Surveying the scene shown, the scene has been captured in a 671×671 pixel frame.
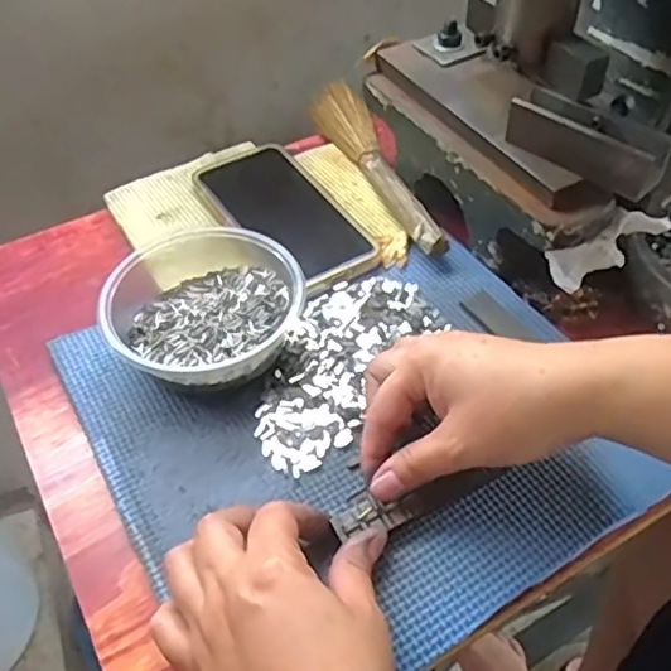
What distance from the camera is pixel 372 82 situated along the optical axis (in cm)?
52.6

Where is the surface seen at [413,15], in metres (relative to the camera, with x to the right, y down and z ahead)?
(0.077, -0.319, 0.707)

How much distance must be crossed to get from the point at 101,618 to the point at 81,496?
0.069m

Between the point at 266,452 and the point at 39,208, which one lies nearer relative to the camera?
the point at 266,452

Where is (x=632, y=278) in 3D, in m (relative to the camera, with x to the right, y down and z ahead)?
(0.189, -0.036, 0.451)

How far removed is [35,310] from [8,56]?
0.280 m

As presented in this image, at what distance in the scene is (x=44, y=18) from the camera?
617 millimetres

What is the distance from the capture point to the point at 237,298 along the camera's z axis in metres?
0.432

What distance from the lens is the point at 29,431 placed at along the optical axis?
1.358ft

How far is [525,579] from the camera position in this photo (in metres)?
0.343

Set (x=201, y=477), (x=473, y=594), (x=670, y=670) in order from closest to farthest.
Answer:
(x=473, y=594) < (x=201, y=477) < (x=670, y=670)

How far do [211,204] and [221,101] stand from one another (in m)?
0.238

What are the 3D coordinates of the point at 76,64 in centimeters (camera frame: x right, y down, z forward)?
(-23.8, -24.8, 65.1)

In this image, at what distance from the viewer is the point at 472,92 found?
49.0 centimetres

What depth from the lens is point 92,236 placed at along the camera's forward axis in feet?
1.746

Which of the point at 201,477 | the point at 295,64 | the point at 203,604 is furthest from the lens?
the point at 295,64

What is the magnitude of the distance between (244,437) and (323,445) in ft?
0.146

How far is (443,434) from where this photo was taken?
1.075 feet

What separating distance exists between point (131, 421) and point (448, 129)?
27.5 cm

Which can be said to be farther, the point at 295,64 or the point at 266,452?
the point at 295,64

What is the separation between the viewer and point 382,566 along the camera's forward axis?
1.118 feet

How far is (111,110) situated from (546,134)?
0.447m
